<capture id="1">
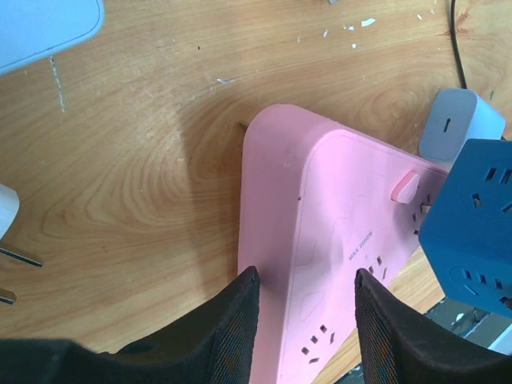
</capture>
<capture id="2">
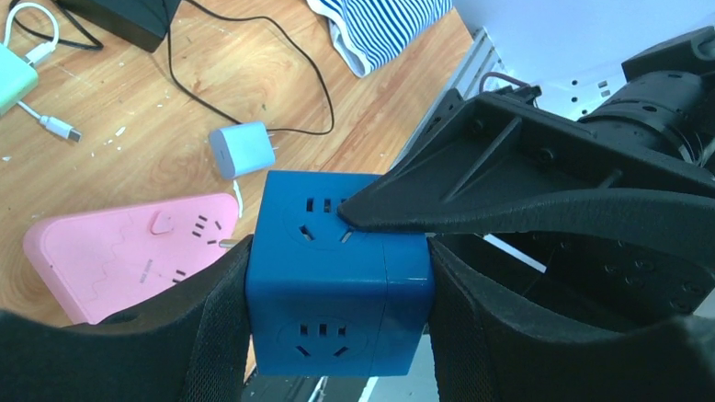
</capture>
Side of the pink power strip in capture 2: left.
